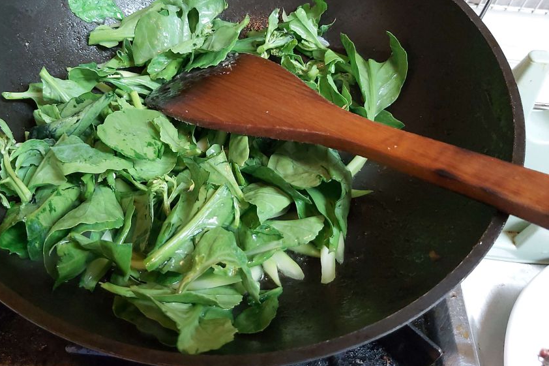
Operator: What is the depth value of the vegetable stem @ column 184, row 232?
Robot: 12.6 inches
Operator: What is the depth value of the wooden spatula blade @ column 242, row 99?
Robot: 13.9 inches
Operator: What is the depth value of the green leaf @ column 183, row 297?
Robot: 11.6 inches
